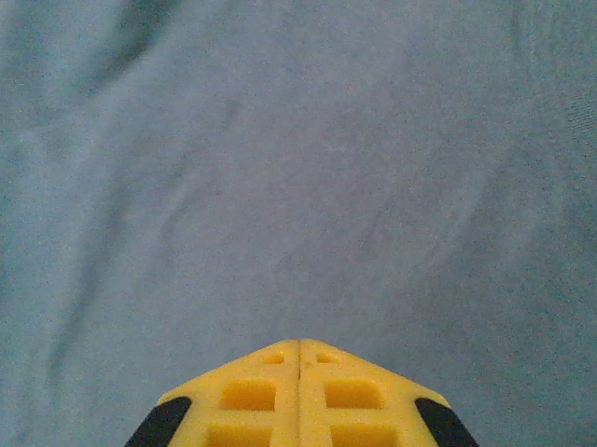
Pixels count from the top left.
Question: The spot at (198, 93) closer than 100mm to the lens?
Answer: no

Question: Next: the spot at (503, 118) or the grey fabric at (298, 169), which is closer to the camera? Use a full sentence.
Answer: The nearer to the camera, of the spot at (503, 118) and the grey fabric at (298, 169), is the spot at (503, 118).

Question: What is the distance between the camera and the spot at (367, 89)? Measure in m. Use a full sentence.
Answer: The spot at (367, 89) appears at a camera distance of 0.158m.

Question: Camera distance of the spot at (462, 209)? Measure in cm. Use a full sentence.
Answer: The spot at (462, 209) appears at a camera distance of 14.3cm.

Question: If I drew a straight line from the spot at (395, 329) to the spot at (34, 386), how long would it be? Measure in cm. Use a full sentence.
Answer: The 3D distance between the spot at (395, 329) and the spot at (34, 386) comes to 20.9cm.

